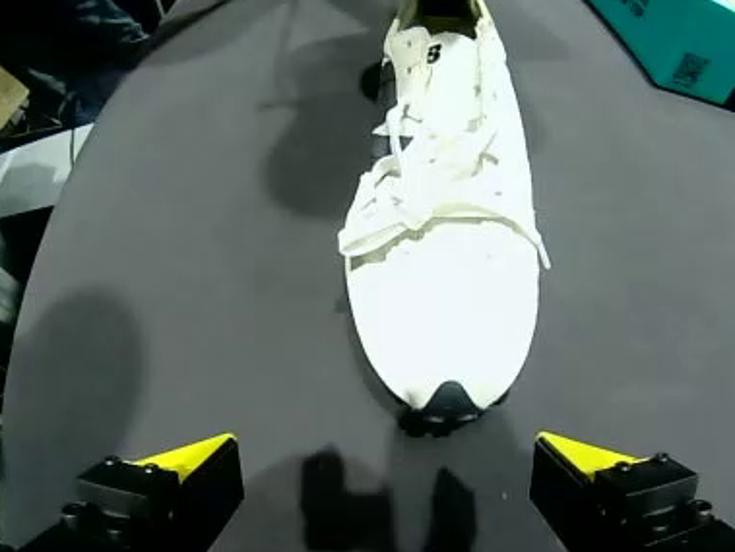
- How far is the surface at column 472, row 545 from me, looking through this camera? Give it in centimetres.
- It's roughly 17.7 cm from the lens.
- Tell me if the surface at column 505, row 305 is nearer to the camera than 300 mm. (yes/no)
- yes
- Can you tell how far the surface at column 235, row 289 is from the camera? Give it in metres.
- Its depth is about 0.250 m.
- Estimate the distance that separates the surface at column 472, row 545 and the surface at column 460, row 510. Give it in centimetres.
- 2.1 cm or so.
